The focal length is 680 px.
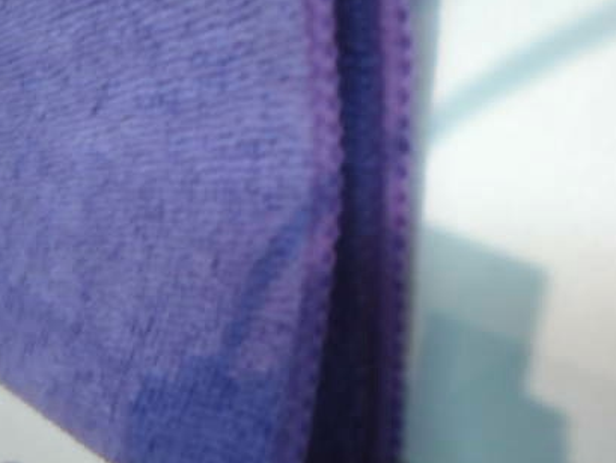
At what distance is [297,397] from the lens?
0.108 m

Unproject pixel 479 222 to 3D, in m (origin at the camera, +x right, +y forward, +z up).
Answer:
(0.022, 0.091, 0.001)

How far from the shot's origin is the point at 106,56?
12.2 centimetres

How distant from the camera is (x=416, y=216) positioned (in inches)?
3.80

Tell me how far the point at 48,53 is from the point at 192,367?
0.068m

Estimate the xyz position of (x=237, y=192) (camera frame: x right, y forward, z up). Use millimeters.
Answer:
(-11, 109, 6)

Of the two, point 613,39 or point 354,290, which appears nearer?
point 613,39

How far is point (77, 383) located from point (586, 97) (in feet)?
0.383

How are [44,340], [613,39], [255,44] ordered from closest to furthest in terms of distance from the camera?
[613,39], [255,44], [44,340]

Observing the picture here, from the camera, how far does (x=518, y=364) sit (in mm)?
93

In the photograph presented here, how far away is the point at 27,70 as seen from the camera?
0.139 meters

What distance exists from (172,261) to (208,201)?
0.016 m

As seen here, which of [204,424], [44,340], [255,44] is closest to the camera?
[255,44]

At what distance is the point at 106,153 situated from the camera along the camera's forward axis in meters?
0.129

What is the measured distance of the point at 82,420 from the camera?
0.146m

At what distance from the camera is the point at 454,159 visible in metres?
0.091

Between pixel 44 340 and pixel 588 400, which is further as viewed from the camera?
pixel 44 340

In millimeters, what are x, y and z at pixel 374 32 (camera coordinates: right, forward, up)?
(9, 92, 27)

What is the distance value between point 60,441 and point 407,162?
137 mm

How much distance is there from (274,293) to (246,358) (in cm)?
1.3

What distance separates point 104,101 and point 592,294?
0.089 m

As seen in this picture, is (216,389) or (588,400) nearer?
(588,400)

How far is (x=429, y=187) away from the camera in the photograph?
3.70 inches
